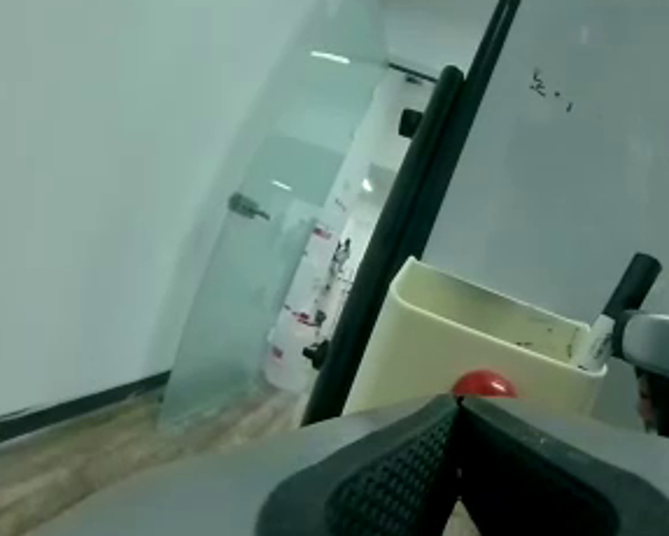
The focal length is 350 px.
What's the camera depth reading for point (660, 66)? Give it in feet.
I'd estimate 0.7 ft.
How far away from the viewer does point (390, 38) sit? Give it in feet.
It's 8.0 ft away.
quick check: point (458, 285) or point (315, 145) closer to cam?
Point (458, 285), I think.
